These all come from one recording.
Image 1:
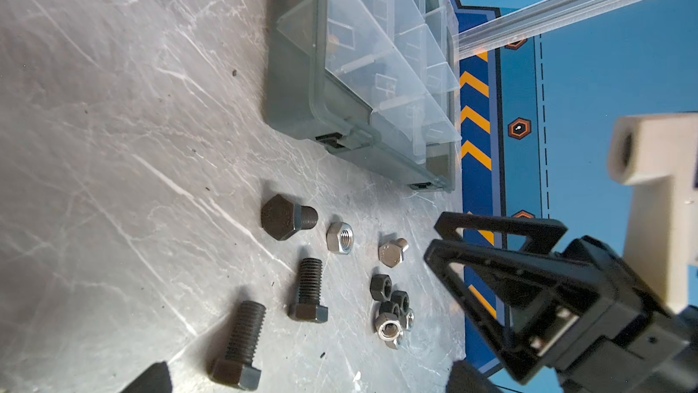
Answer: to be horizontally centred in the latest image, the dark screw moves right.
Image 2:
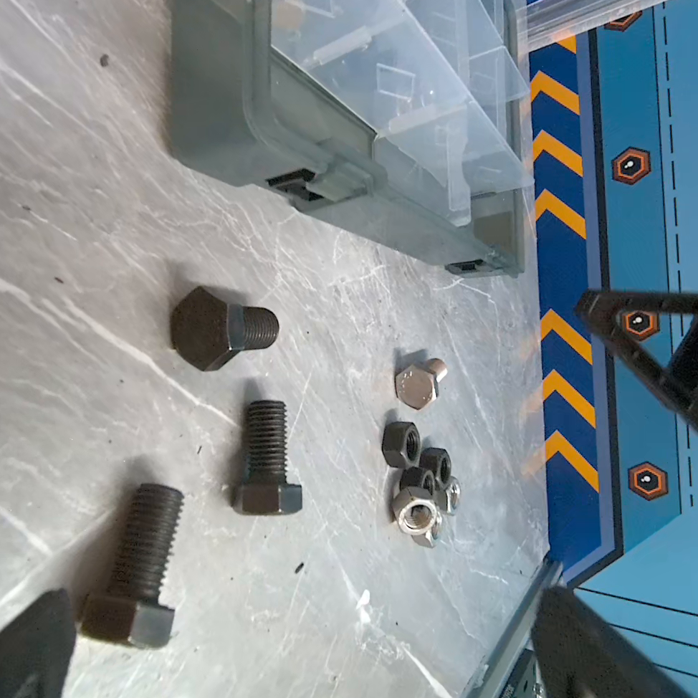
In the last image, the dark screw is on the left.
